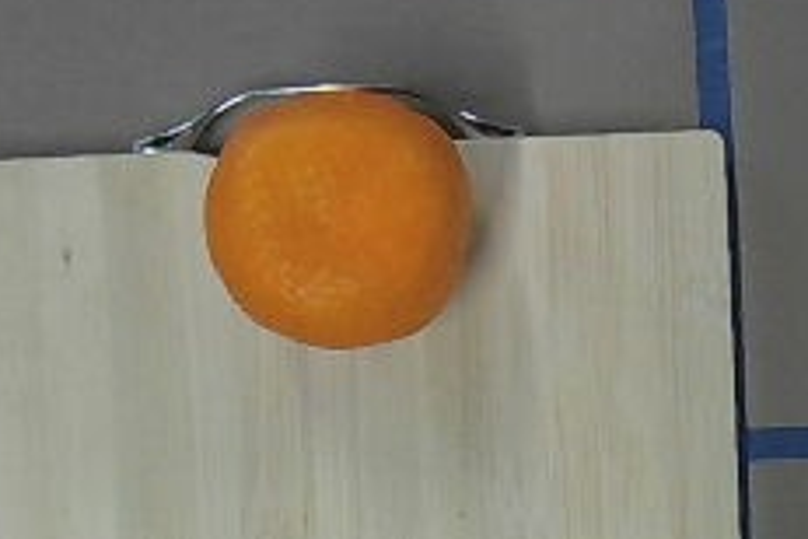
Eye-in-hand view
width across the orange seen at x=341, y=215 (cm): 7.1
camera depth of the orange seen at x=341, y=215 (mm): 432
